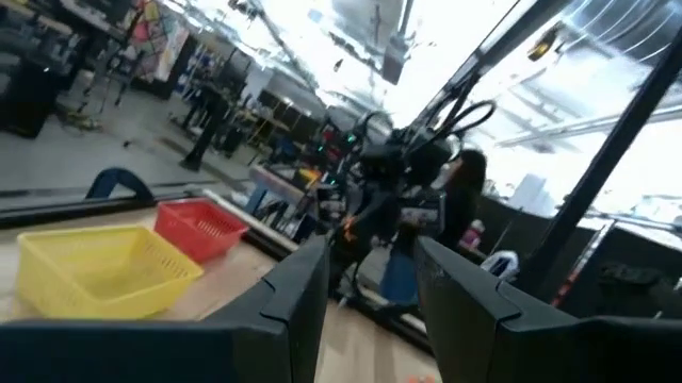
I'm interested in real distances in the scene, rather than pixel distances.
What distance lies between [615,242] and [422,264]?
313.1 cm

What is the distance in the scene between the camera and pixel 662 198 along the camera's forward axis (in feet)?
11.05

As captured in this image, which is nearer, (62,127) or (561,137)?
(62,127)

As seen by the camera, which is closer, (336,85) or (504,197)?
(504,197)

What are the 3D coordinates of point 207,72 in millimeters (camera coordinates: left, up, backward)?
(1966, 1764, -4974)

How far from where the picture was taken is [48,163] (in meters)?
2.48

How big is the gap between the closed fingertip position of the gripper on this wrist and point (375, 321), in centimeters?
70.2

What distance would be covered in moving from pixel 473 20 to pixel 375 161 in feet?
11.02

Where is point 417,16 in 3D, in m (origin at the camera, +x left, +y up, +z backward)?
(-0.755, 1.821, -3.506)

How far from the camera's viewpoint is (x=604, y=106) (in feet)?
10.35

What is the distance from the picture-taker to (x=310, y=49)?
4759 mm

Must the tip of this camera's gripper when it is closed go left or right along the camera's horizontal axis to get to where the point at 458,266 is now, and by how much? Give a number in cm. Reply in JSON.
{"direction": "right", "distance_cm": 1.7}

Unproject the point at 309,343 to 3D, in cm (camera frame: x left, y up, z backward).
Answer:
(0.7, -3.3, -7.5)

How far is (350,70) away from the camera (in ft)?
15.59

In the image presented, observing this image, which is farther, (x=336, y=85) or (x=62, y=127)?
(x=336, y=85)

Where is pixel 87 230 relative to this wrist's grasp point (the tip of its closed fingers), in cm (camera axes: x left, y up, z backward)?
(29.3, -2.1, -27.0)

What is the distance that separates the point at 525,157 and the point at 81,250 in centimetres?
468.6

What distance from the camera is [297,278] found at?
7.5 cm

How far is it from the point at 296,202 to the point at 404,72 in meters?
3.12

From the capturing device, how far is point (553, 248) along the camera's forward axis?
714 millimetres

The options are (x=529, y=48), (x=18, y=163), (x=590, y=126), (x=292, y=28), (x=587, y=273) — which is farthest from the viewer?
(x=292, y=28)

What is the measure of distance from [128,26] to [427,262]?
4.67 metres

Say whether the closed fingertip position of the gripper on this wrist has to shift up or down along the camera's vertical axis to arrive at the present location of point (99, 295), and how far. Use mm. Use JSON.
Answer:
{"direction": "down", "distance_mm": 93}

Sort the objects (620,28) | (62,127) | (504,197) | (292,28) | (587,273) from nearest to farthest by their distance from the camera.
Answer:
(620,28), (587,273), (62,127), (504,197), (292,28)

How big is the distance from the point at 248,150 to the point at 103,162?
2169mm

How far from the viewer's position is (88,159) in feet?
9.63

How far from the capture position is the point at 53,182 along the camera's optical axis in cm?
227.9
